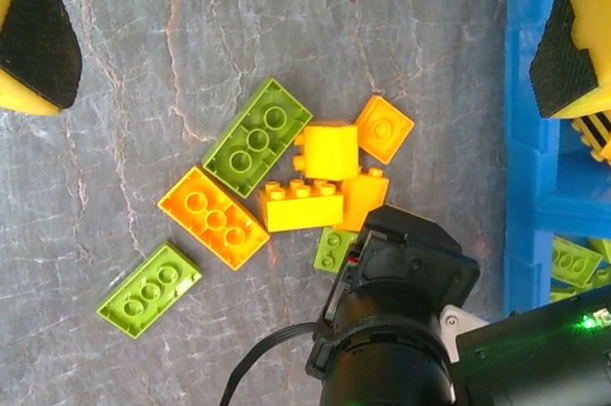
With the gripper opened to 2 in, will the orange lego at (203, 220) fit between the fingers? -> Yes.
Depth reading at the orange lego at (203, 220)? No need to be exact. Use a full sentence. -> From the lens, the orange lego at (203, 220) is about 11 in away.
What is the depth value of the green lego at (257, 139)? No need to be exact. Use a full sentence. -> The scene depth at the green lego at (257, 139) is 11 in.
